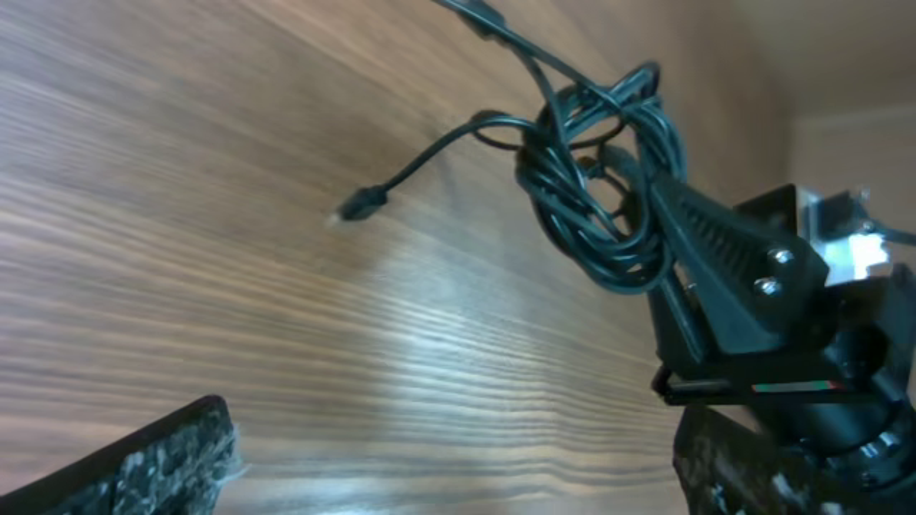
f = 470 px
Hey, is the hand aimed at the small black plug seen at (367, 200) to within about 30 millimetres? no
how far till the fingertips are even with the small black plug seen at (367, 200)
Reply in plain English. About 207 millimetres along the axis.
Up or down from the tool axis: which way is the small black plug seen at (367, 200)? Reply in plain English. Shift down.
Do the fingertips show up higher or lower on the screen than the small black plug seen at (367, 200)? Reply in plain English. In the picture, the fingertips appear lower than the small black plug seen at (367, 200).
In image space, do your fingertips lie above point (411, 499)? Yes.
